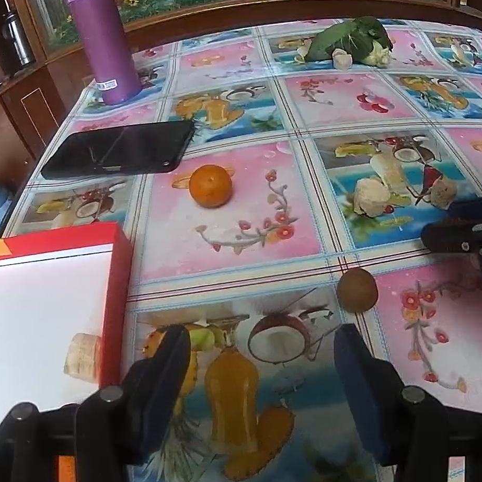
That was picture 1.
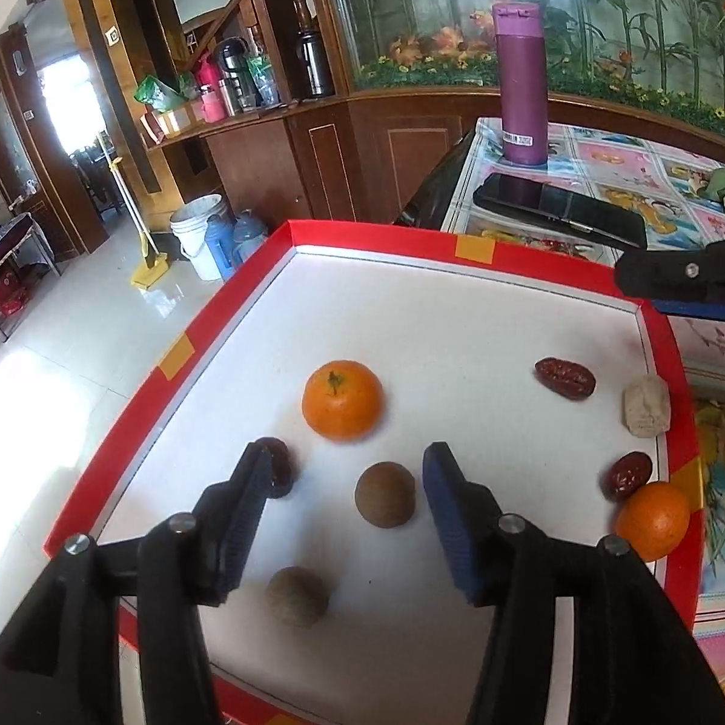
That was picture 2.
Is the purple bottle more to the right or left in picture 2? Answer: Right
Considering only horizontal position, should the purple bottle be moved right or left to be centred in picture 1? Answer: Right
